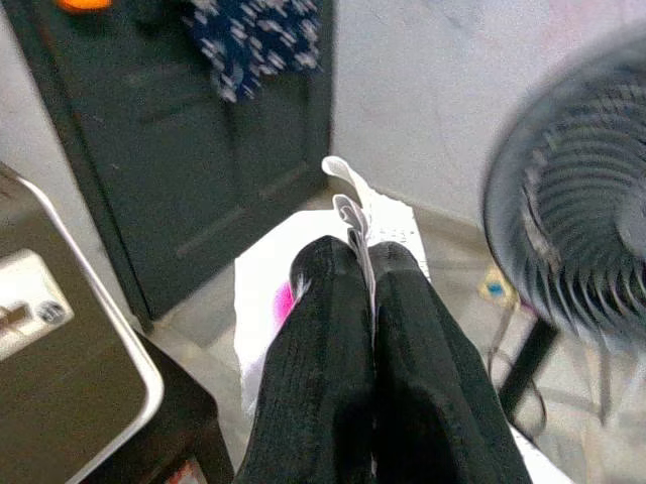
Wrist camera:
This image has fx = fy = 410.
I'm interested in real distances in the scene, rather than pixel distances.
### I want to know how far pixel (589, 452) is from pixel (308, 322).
approx 96.9 cm

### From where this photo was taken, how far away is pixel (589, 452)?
Approximately 78.8 cm.

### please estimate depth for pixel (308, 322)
It's 6.7 cm away.

